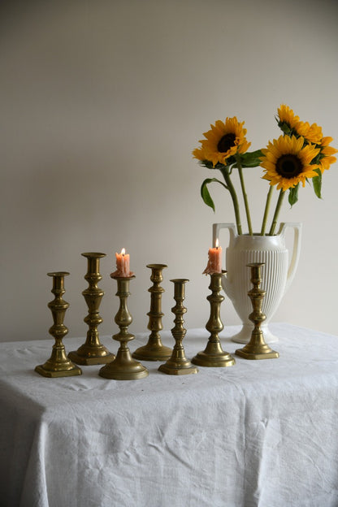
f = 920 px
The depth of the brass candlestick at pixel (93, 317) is 6 feet.
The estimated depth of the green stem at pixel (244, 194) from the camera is 7 feet.
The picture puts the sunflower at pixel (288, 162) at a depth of 7 feet.
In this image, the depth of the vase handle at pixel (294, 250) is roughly 7 feet.
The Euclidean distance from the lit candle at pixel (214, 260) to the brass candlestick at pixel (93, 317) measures 1 foot.
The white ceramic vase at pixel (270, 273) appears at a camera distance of 7 feet.
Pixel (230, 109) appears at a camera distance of 8 feet.
